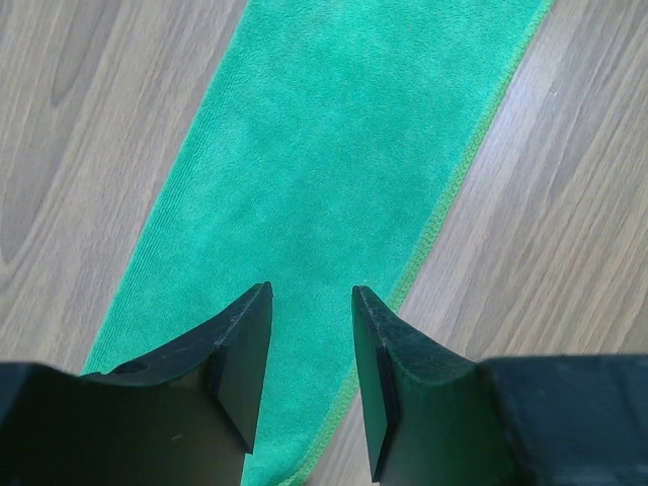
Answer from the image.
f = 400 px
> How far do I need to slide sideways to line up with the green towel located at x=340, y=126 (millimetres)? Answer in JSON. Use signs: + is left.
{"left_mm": -14}
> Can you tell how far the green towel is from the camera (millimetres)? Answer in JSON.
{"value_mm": 224}
